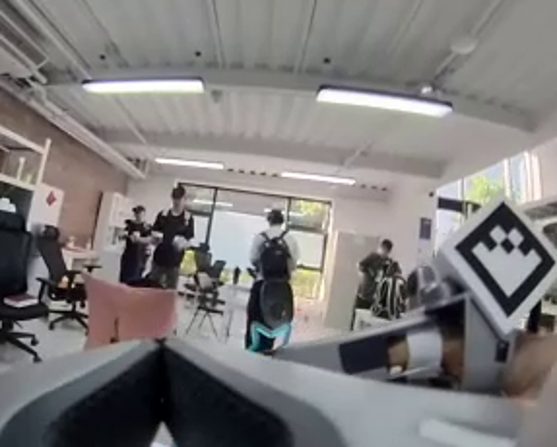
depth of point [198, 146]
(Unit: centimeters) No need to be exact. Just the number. 418
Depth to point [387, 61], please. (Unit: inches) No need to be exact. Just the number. 96
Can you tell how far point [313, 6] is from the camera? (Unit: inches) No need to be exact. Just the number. 73
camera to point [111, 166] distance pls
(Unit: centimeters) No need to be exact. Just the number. 491
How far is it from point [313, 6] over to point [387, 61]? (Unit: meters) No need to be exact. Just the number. 0.88
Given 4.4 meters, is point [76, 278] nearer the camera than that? Yes
